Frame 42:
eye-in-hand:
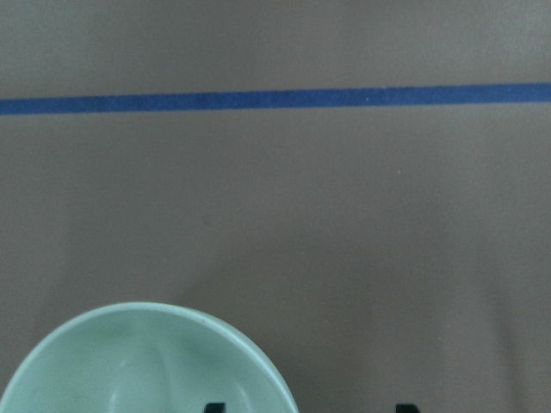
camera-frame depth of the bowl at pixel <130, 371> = 19.9 centimetres
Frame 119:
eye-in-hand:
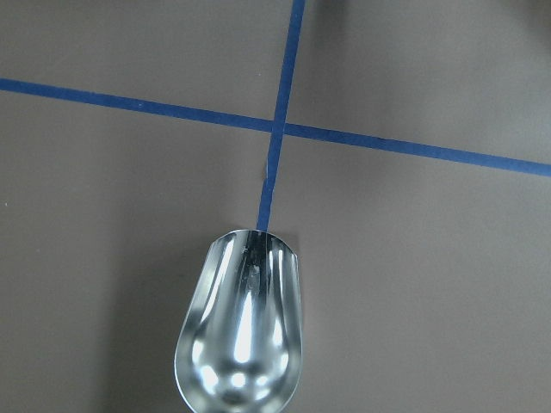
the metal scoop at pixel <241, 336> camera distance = 31.7 centimetres
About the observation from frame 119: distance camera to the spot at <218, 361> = 31.4 centimetres
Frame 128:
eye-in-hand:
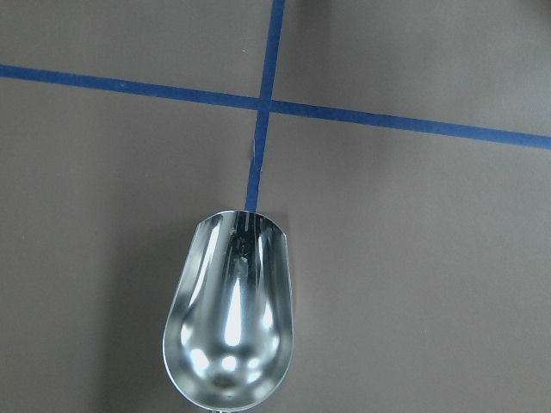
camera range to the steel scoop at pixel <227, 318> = 31.1 centimetres
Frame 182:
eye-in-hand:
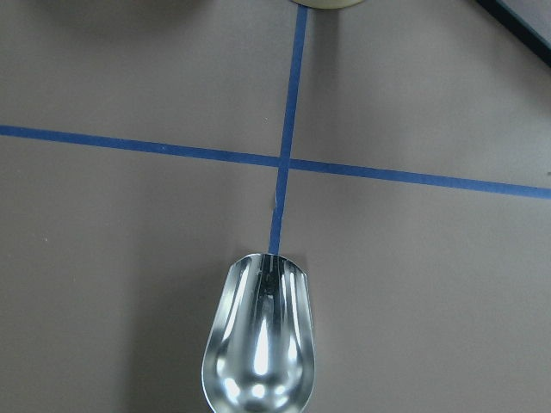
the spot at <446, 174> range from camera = 38.7 centimetres
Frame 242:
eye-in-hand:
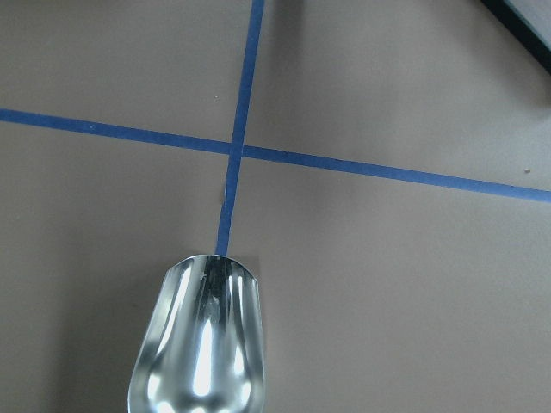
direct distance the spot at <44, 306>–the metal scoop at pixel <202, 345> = 13.1 centimetres
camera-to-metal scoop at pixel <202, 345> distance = 30.5 centimetres
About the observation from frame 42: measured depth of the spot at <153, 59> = 23.0 centimetres
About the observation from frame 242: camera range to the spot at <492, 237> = 35.2 centimetres
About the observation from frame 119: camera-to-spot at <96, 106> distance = 33.6 centimetres
